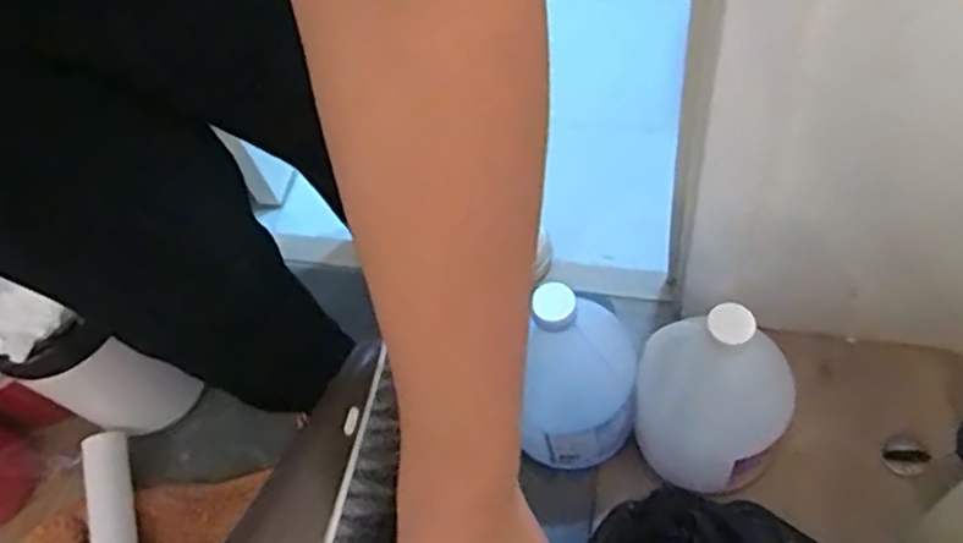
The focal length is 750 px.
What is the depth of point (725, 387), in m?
0.671
